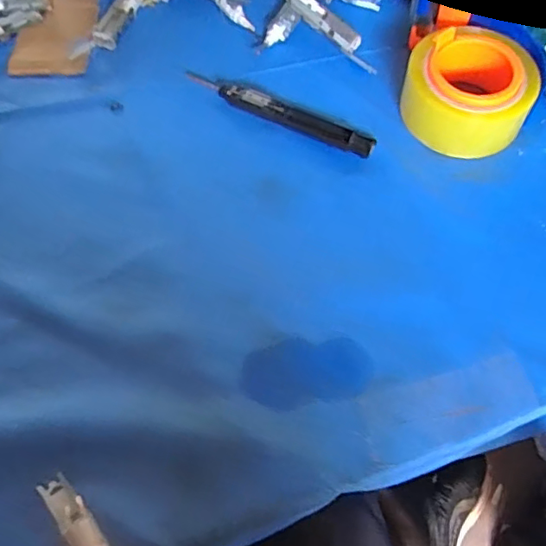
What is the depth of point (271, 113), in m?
0.457
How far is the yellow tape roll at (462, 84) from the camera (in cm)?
45.4
